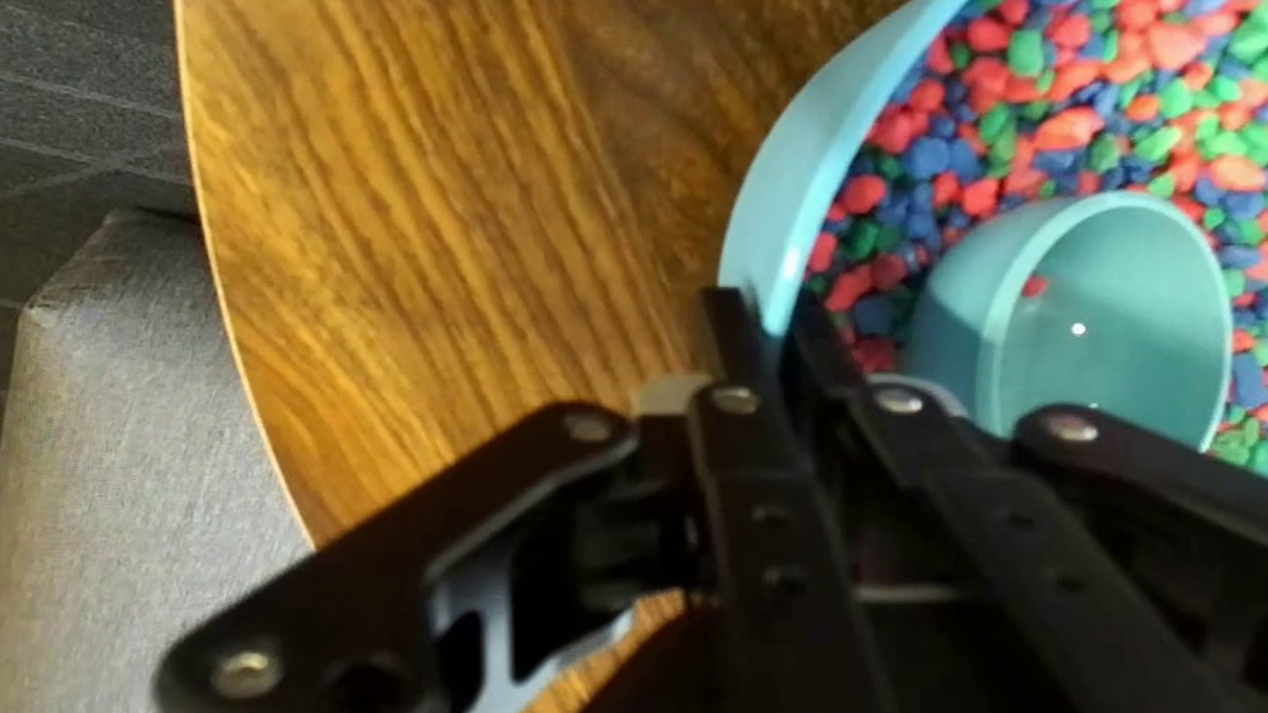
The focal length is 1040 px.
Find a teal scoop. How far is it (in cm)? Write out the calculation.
Pixel: (1118, 319)
Opposite edges: (919, 302), (1231, 325)
Apparent size = sqrt((1231 - 919)**2 + (325 - 302)**2) = 313 px
Physical size ~ 5.7 cm
Distance from the camera = focal length * physical size / apparent size = 1040 * 5.7 / 313 = 18.9 cm
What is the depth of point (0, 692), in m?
1.133
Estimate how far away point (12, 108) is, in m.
1.255
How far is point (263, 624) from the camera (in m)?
0.089
